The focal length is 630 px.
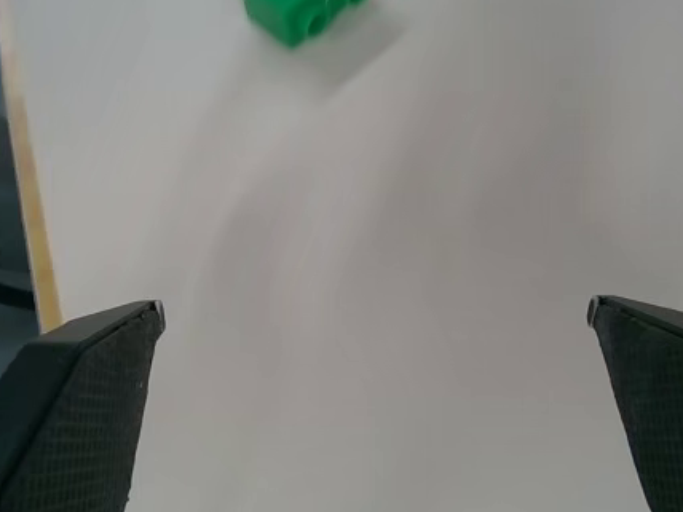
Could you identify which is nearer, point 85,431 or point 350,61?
point 85,431

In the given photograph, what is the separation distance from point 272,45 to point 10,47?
0.263ft

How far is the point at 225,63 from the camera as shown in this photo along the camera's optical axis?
19.5 cm

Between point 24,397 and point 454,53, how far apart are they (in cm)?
15.8

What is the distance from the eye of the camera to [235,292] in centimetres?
16.3

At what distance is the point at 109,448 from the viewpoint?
0.258ft

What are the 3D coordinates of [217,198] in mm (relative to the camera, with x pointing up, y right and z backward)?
(16, -34, -176)

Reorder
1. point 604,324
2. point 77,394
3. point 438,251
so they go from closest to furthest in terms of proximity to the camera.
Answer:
point 77,394, point 604,324, point 438,251

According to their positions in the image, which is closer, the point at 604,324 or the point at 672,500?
the point at 672,500

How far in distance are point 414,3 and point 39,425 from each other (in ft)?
0.57

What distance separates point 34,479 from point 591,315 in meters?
0.09

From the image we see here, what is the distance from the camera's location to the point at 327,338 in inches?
6.12

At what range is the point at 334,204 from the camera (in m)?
0.17

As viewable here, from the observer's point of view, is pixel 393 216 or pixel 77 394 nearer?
pixel 77 394

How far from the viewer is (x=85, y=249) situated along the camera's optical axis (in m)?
0.17

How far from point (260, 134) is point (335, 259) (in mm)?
46

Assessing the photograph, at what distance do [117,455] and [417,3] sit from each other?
16.4cm

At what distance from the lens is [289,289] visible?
0.16 meters

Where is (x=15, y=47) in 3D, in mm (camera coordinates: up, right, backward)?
(66, -103, -199)

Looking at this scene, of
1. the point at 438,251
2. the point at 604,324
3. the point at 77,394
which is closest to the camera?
the point at 77,394

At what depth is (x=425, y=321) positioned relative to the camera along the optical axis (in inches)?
6.08

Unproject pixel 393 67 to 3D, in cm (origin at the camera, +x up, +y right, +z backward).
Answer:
(5.6, 1.5, -18.8)

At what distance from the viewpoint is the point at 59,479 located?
0.07 metres
